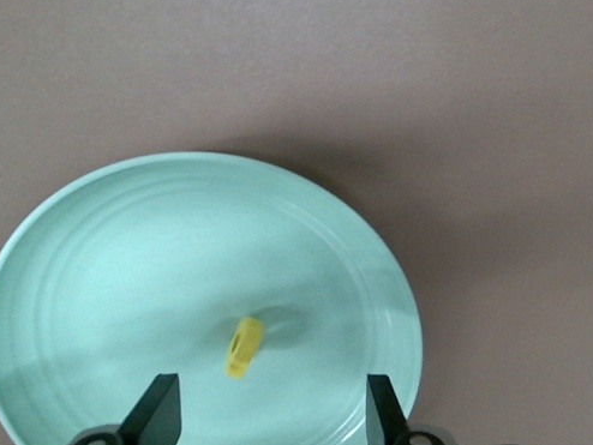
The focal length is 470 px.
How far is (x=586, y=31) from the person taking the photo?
0.197 m

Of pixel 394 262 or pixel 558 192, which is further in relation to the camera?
pixel 558 192

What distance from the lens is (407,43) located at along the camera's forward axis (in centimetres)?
19.7

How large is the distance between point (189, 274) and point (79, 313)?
0.187 feet

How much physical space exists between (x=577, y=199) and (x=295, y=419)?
7.00 inches

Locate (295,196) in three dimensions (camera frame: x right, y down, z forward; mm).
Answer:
(0, -11, 199)

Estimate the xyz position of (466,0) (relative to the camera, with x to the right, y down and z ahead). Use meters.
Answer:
(0.071, -0.093, 0.193)

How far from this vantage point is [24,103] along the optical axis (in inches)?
7.94

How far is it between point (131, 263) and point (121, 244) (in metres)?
0.010

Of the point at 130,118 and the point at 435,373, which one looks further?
the point at 435,373

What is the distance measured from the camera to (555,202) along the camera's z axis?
0.719 ft

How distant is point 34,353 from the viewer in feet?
0.721

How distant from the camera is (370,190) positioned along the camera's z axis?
0.216 m

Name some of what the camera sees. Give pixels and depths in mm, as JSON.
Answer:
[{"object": "green plate", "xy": [131, 263], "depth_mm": 217}]

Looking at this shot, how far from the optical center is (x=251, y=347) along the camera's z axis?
219 millimetres

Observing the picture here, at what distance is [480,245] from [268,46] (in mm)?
136

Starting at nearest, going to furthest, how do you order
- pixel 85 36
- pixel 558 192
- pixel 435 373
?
pixel 85 36, pixel 558 192, pixel 435 373

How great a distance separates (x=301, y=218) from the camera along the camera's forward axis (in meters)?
0.209
